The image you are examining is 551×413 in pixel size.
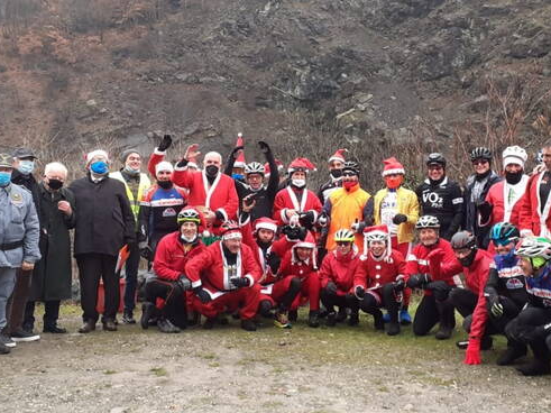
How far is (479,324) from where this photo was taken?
682 centimetres

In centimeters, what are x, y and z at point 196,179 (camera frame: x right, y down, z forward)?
(-106, -37, 925)

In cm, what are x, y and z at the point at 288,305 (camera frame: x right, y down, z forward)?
(18, 129, 889)

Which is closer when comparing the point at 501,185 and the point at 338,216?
the point at 501,185

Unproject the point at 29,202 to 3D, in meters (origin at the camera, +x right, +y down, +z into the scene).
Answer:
(-2.67, -0.04, 7.46)

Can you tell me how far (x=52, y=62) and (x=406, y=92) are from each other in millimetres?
21349

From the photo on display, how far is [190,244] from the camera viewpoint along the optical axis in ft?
27.8

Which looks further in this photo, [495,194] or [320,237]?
[320,237]

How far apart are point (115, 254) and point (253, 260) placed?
1.68m

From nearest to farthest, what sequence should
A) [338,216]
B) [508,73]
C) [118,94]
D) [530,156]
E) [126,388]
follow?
[126,388]
[338,216]
[530,156]
[508,73]
[118,94]

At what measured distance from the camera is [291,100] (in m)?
38.0

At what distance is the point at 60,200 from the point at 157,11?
130 ft

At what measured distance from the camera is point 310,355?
724cm

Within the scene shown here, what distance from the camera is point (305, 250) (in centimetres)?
897

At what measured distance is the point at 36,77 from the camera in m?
40.4

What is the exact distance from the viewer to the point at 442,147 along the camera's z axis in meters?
28.3

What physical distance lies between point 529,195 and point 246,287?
3.50 m

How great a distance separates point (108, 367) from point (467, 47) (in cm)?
3431

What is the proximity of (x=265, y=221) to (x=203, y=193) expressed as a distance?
920 millimetres

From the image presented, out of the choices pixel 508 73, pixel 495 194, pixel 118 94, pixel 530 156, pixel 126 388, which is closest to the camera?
pixel 126 388

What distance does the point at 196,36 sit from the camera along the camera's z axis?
43011 millimetres

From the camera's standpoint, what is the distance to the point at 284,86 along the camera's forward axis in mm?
38747

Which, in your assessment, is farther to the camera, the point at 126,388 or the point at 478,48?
the point at 478,48
